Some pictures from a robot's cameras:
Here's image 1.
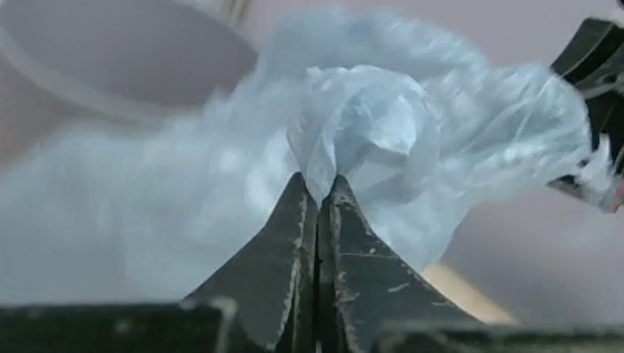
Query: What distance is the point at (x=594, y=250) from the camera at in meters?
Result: 0.874
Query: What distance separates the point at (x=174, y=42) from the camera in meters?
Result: 0.680
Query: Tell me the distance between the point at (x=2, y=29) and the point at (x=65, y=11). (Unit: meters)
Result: 0.137
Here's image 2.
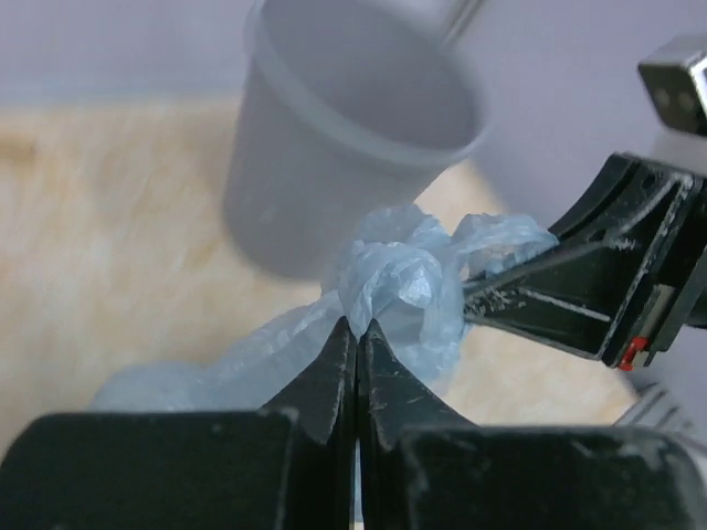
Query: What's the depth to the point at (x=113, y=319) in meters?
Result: 0.500
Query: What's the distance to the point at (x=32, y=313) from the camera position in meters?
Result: 0.471
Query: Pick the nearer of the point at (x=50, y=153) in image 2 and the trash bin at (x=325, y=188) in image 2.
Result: trash bin at (x=325, y=188) in image 2
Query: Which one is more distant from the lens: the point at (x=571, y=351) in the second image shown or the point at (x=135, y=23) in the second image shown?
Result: point at (x=135, y=23) in the second image shown
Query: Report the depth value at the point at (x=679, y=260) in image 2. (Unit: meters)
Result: 0.225
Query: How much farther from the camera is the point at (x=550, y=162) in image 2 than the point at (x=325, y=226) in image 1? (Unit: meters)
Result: 0.716
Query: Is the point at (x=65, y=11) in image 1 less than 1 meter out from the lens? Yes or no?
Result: yes
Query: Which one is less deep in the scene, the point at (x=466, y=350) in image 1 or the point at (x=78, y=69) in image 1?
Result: point at (x=466, y=350) in image 1
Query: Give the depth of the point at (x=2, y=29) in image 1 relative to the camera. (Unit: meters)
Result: 0.492
